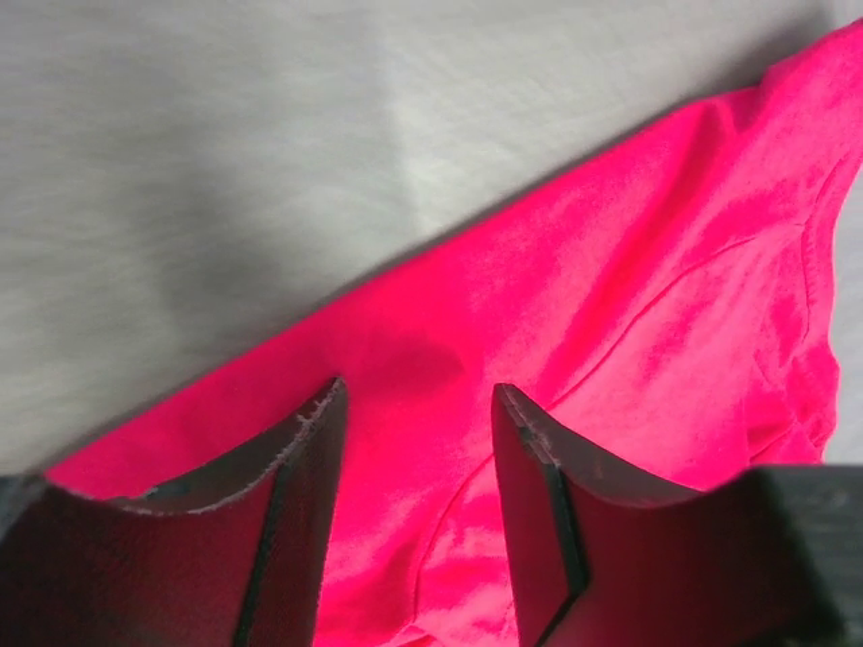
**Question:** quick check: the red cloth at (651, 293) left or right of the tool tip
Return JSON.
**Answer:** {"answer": "right"}

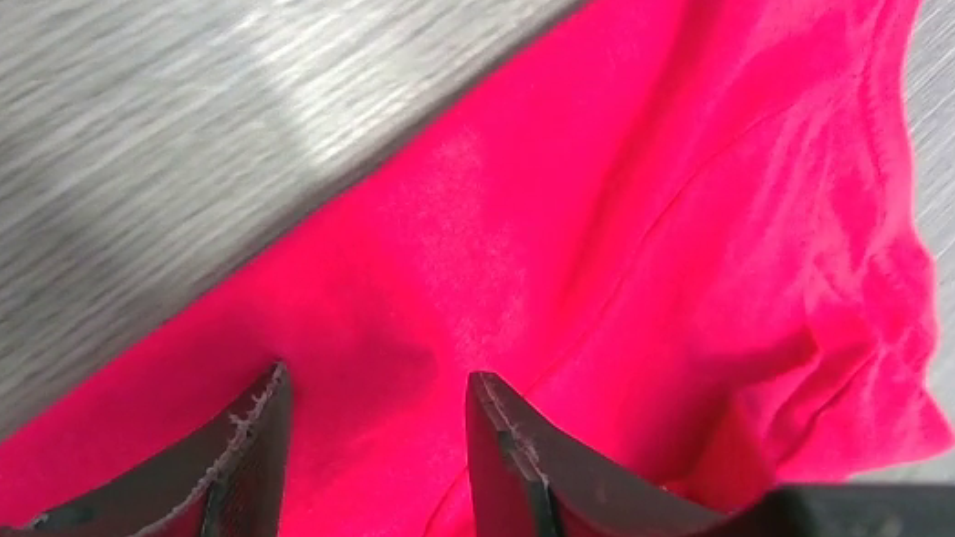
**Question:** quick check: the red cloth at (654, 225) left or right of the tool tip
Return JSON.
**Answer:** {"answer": "right"}

